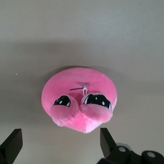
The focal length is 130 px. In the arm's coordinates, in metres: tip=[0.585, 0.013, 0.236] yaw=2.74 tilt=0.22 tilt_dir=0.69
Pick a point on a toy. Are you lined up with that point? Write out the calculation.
Toy: at (79, 99)
Spot straight below the gripper: (67, 106)
Offset right in the image ≈ 0.021 m
Offset up in the image ≈ -0.001 m
Image right, in the arm's axes = (cos(yaw), sin(yaw)) = (cos(2.74), sin(2.74)) = (-0.920, 0.391)
Image up, in the arm's axes = (-sin(yaw), cos(yaw)) = (-0.391, -0.920)
Move = offset right * image right + offset up * image up = 0.021 * (-0.920, 0.391) + (-0.001) * (-0.391, -0.920) = (-0.019, 0.009) m
New position = tip + move = (0.585, 0.013) + (-0.019, 0.009) = (0.566, 0.022) m
Length of the move = sqrt((-0.019)^2 + 0.009^2) = 0.021 m
Lined up (within 0.02 m)? 0.021 >= 0.02, so no
